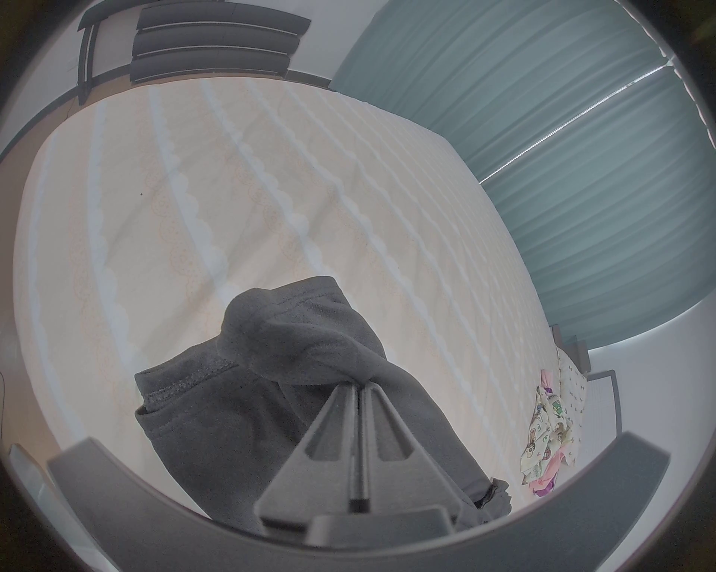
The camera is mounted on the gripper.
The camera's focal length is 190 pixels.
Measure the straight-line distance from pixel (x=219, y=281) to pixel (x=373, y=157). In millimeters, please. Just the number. 313
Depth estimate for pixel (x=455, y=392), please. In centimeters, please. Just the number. 21.3
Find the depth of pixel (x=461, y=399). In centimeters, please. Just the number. 21.6
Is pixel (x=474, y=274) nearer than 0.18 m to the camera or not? no
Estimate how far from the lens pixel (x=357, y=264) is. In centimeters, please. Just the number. 19.2
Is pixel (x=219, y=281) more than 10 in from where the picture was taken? no
